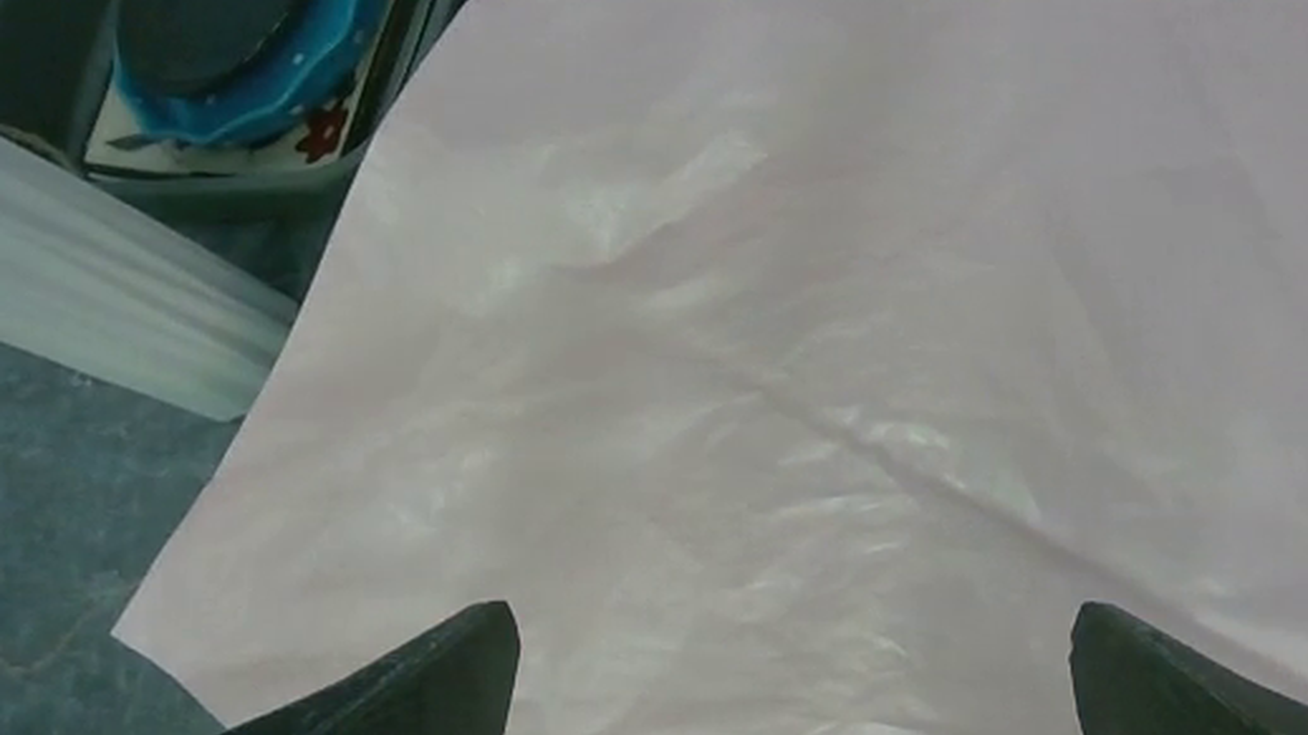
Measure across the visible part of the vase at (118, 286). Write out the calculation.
Physical size ≈ 7.9 cm
Opposite edges: (75, 369), (152, 221)
Size in pixels = √((152 − 75)² + (369 − 221)²) = 167 px
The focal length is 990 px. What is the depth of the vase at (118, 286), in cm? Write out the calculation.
Distance = focal length × physical size ÷ size in pixels = 990 × 7.9 ÷ 167 = 46.8 cm
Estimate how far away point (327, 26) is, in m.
0.527
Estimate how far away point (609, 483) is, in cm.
46.2
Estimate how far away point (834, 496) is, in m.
0.426
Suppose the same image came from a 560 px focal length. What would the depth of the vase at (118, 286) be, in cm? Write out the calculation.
Distance = focal length × physical size ÷ size in pixels = 560 × 7.9 ÷ 167 = 26.5 cm
